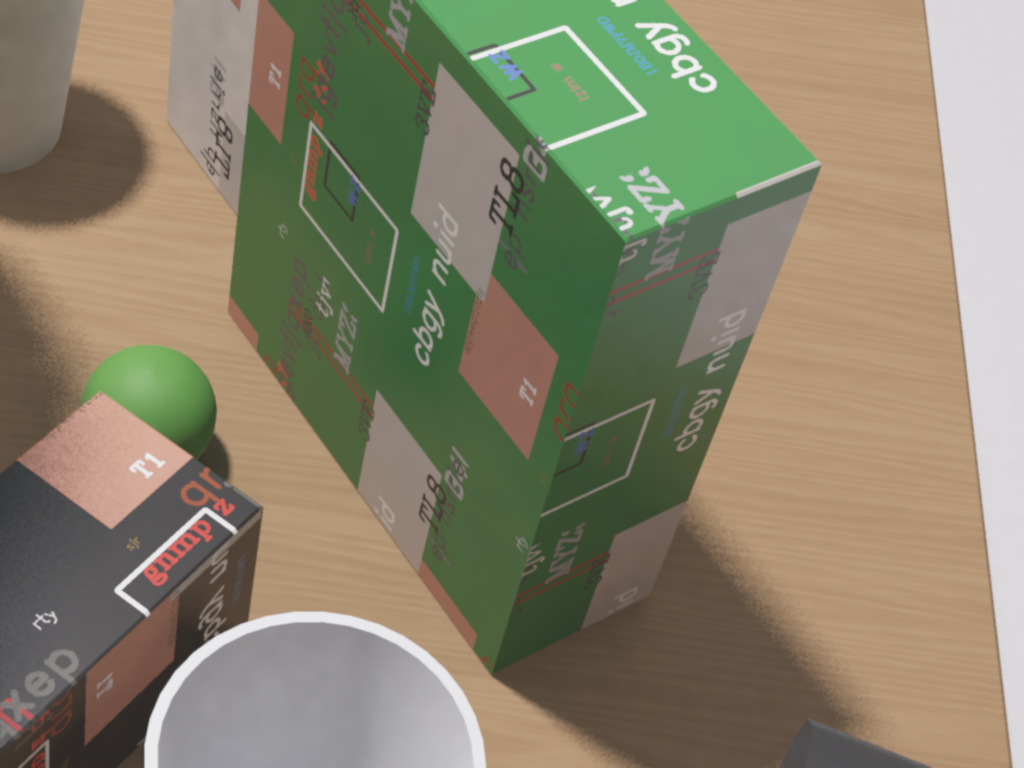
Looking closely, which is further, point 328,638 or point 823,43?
point 823,43

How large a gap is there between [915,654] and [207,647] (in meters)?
0.256

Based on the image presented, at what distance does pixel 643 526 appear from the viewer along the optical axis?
624 mm

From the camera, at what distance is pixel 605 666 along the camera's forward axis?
0.650 meters

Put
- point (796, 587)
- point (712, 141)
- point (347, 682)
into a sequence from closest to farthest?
point (712, 141)
point (347, 682)
point (796, 587)

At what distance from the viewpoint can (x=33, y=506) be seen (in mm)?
565

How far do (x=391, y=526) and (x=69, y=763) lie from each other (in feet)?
0.465

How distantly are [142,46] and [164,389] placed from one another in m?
0.206

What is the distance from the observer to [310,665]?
0.550 meters

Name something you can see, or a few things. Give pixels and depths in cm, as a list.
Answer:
- box [510,280]: 54.3 cm

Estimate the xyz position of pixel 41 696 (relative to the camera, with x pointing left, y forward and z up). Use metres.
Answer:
(0.121, 0.529, -0.080)

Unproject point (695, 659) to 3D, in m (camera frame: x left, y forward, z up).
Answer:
(-0.058, 0.657, -0.088)

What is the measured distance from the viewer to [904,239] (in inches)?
31.37

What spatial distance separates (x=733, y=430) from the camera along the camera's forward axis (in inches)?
28.37

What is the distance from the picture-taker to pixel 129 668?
561 mm

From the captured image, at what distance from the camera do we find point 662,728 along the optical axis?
2.097 ft

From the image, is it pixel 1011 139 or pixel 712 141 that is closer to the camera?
pixel 712 141

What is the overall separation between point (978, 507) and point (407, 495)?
208 mm
